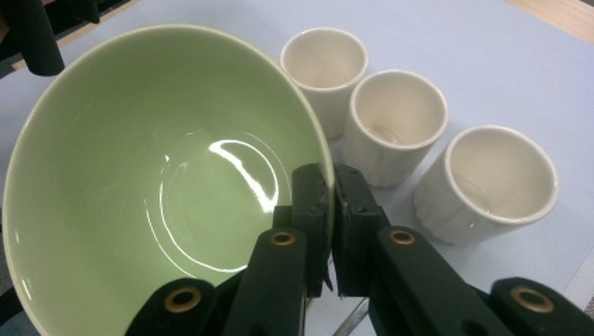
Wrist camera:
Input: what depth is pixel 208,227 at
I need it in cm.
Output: 16.8
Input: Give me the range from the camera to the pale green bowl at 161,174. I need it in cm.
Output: 16.8
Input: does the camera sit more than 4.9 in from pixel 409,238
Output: Nope.
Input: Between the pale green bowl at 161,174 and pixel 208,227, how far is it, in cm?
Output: 3.9
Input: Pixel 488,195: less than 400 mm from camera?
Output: Yep.
